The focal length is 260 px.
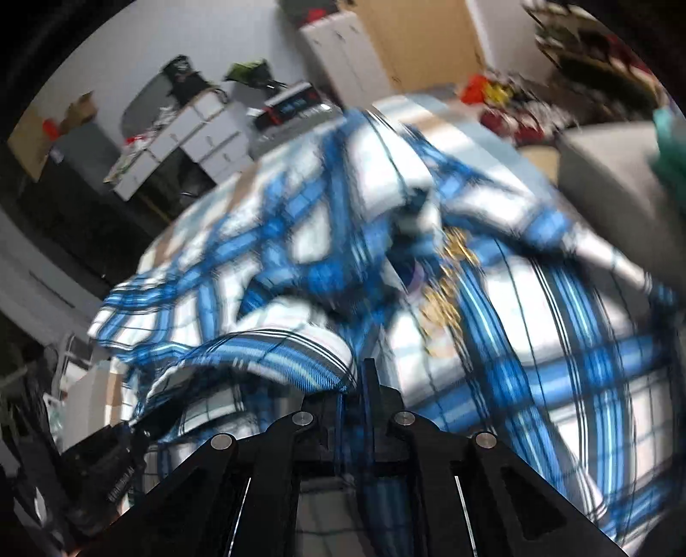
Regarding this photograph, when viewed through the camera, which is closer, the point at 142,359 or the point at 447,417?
the point at 447,417

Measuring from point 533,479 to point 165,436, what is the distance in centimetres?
21.2

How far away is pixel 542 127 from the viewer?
0.677 meters

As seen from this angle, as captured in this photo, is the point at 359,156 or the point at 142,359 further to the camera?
the point at 142,359

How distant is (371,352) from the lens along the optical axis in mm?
138

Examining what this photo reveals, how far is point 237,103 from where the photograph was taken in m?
1.122

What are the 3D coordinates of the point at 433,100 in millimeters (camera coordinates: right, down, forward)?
(136, -326, 338)

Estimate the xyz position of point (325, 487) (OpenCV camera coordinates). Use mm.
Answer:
(-14, 102, 114)

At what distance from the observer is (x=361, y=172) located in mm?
143

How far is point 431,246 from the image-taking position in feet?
0.537

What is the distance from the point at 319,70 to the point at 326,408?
4.968 ft

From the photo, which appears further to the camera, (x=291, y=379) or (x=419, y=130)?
(x=419, y=130)

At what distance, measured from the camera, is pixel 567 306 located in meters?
0.121

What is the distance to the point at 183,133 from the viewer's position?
99.8 cm

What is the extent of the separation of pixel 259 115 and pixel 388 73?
95.7 cm

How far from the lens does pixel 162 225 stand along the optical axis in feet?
4.970

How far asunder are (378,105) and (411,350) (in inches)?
18.23
